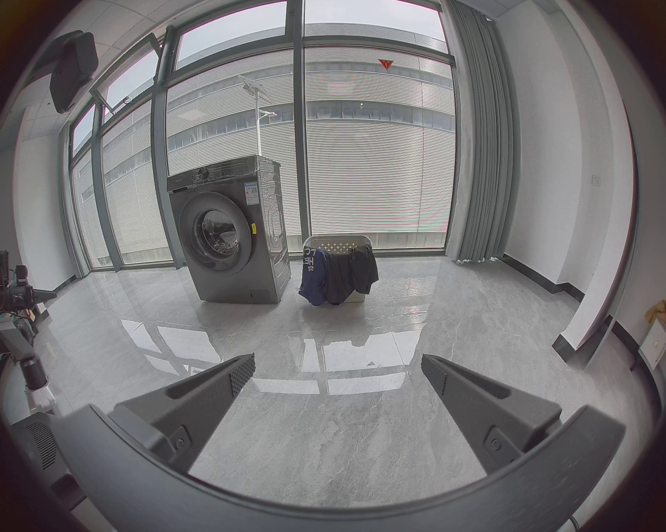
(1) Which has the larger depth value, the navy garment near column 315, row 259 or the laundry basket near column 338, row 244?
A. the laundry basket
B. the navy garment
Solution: A. the laundry basket
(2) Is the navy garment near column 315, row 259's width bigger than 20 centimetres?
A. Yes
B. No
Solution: B. No
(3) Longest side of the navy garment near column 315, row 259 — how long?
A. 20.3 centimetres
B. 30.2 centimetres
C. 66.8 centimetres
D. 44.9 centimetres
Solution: B. 30.2 centimetres
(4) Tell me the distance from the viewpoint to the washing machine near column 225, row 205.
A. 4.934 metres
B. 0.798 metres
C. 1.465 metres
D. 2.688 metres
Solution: B. 0.798 metres
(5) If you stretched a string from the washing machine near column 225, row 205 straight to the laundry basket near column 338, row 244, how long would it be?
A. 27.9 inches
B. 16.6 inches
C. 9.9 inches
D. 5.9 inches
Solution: A. 27.9 inches
